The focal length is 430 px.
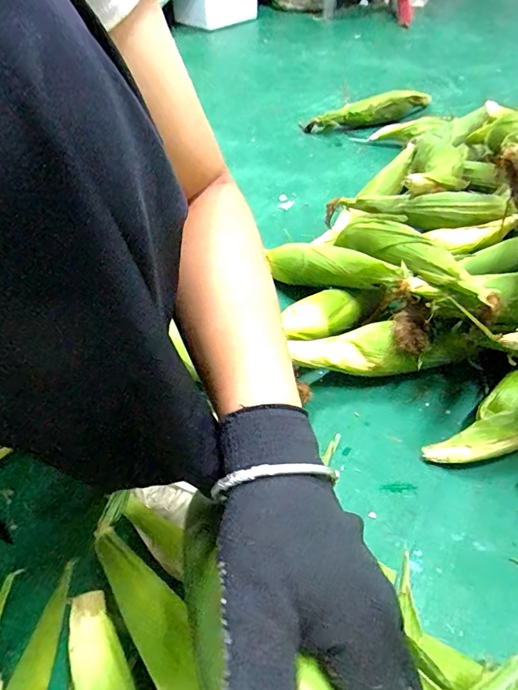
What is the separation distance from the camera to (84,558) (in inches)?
18.34

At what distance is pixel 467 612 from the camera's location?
0.41 meters

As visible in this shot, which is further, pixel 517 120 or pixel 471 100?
pixel 471 100

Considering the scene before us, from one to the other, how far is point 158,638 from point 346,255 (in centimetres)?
49.5

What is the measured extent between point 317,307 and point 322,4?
1.85 metres

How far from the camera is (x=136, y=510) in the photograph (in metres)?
0.38

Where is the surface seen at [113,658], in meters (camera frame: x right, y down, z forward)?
(-0.122, 0.262, 0.355)

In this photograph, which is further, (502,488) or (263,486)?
(502,488)

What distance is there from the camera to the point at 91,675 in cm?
34.4

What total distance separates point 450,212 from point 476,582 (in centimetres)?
47.1

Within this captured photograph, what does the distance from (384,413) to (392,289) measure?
0.16 m

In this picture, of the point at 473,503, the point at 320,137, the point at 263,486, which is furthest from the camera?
the point at 320,137

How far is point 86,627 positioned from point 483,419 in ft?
1.51

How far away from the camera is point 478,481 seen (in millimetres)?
493

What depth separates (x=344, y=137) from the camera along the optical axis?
1.05 meters

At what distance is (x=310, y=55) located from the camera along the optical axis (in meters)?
1.49

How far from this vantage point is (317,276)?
2.107 ft

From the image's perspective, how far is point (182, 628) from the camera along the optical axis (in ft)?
0.98

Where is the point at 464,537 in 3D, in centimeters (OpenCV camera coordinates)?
(21.9, 20.5, 45.4)

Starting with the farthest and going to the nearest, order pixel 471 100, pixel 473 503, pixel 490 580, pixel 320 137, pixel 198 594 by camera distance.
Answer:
pixel 471 100 > pixel 320 137 > pixel 473 503 > pixel 490 580 > pixel 198 594

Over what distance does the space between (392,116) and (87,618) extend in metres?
1.22

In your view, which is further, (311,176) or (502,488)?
(311,176)

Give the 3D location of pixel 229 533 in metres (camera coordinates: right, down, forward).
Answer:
(-0.013, 0.082, 0.185)
